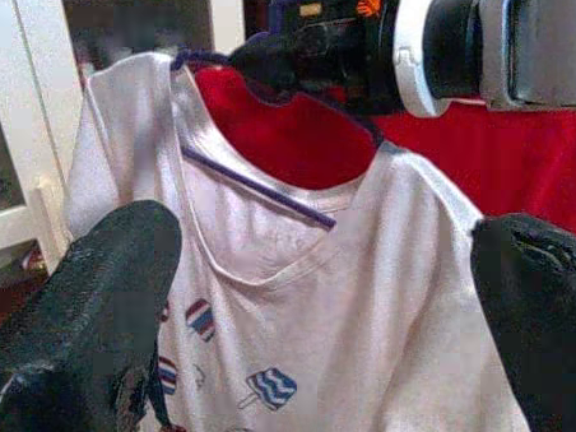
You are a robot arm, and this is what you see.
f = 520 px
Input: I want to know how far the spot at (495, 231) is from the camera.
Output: 9.2 cm.
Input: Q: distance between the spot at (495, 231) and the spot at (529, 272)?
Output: 1.2 cm.
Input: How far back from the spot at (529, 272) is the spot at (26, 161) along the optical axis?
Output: 71.2 cm.
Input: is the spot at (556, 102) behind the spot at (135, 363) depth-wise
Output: Yes.
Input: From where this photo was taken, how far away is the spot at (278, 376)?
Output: 38.9 cm.
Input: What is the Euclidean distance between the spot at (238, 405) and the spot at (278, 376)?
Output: 5.0 cm.
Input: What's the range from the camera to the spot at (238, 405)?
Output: 41.3 cm.
